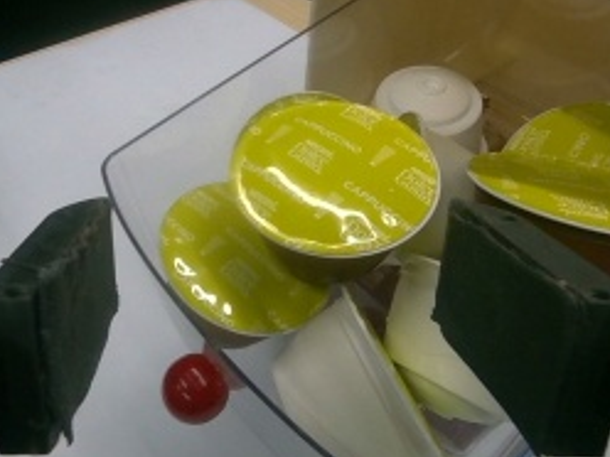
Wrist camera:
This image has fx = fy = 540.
Prompt: Planning a pinch grasp: is the small red knob narrower than the 34 mm finger gap? Return a boolean.
Response: True

Prompt: Tell me the distance from the viewpoint to the small red knob.
Response: Maybe 131 mm.

